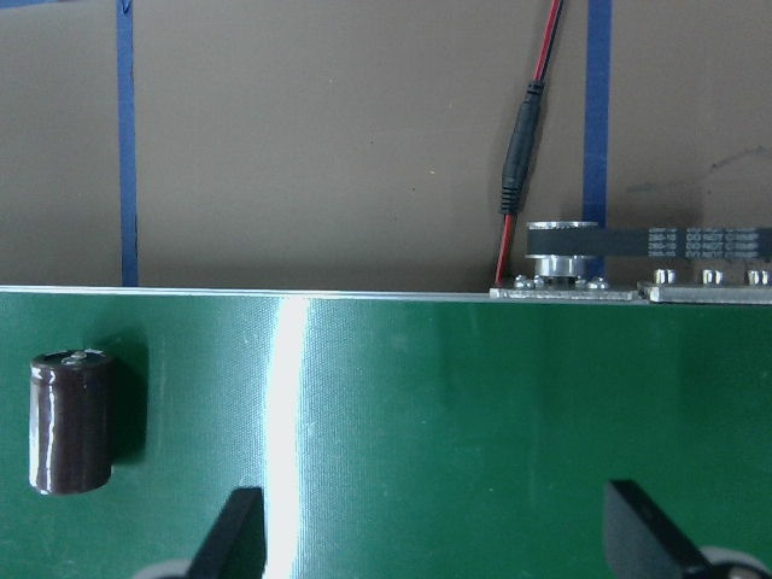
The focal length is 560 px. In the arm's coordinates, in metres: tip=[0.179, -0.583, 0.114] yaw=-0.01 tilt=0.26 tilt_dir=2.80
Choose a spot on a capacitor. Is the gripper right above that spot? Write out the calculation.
Capacitor: pixel (70, 380)
Where the gripper would land: (454, 446)
Error right in the image ~ -0.153 m
Error up in the image ~ 0.023 m
Image right, in the arm's axes = (cos(yaw), sin(yaw)) = (cos(-0.01), sin(-0.01)) = (1.000, -0.010)
Image up, in the arm's axes = (-sin(yaw), cos(yaw)) = (0.010, 1.000)
Move = error right * image right + error up * image up = -0.153 * (1.000, -0.010) + 0.023 * (0.010, 1.000) = (-0.153, 0.025) m
Target = tip + move = (0.179, -0.583) + (-0.153, 0.025) = (0.026, -0.558) m
Distance to move = sqrt((-0.153)**2 + 0.025**2) = 0.155 m
Lined up (within 0.02 m)? 0.155 >= 0.02, so no
